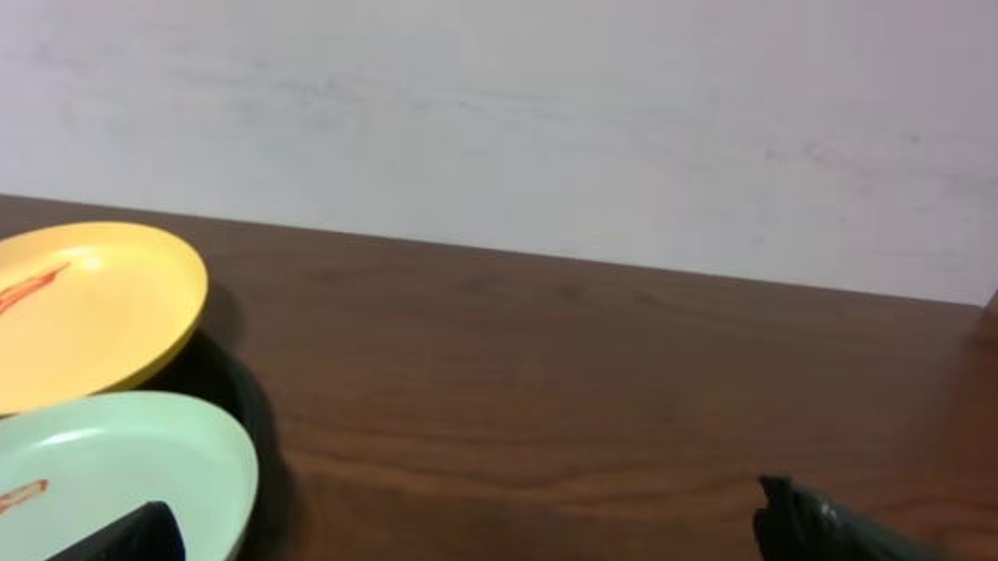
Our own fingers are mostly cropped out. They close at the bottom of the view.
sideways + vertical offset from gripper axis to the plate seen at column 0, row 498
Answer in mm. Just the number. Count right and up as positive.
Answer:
-216, -119
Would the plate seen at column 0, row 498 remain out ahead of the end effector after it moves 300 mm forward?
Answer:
no
